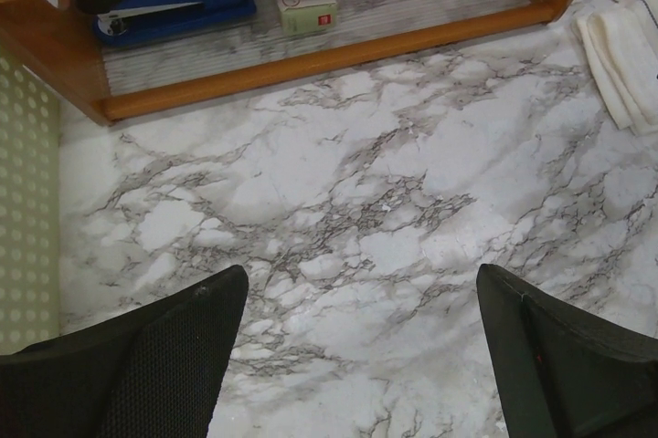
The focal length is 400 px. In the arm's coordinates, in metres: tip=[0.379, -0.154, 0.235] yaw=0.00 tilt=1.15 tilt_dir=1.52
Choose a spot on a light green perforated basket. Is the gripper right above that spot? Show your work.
Light green perforated basket: at (23, 104)
Where the gripper would land: (344, 310)
Gap right in the picture: about -0.266 m
Gap up in the picture: about 0.160 m
Picture right, in the arm's axes = (cos(yaw), sin(yaw)) = (cos(0.00), sin(0.00)) = (1.000, 0.000)
Picture up, in the arm's axes = (-sin(yaw), cos(yaw)) = (0.000, 1.000)
Move = gap right * picture right + gap up * picture up = -0.266 * (1.000, 0.000) + 0.160 * (0.000, 1.000) = (-0.266, 0.160) m
Goal = tip + move = (0.379, -0.154) + (-0.266, 0.160) = (0.113, 0.006) m
Length of the move = sqrt((-0.266)^2 + 0.160^2) = 0.310 m
Lined up (within 0.02 m)? 0.310 >= 0.02, so no
